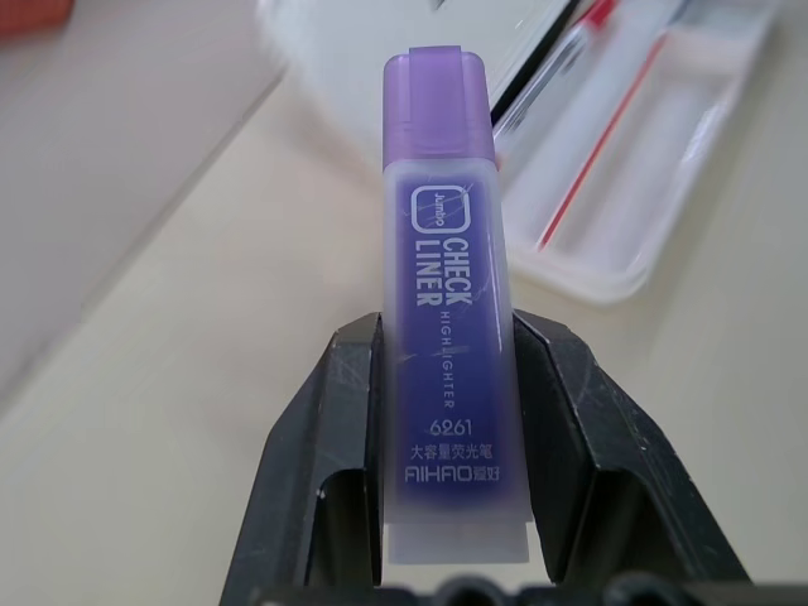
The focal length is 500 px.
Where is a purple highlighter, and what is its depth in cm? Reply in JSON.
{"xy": [456, 491], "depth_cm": 7.7}
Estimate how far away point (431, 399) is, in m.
0.08
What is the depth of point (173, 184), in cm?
25.9
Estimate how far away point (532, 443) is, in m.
0.08
